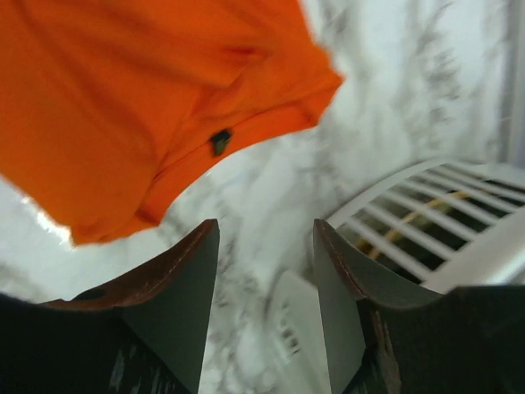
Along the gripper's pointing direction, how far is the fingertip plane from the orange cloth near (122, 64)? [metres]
Close to 0.108 metres.

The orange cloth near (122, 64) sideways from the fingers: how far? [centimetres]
Roughly 8.7 centimetres to the left.

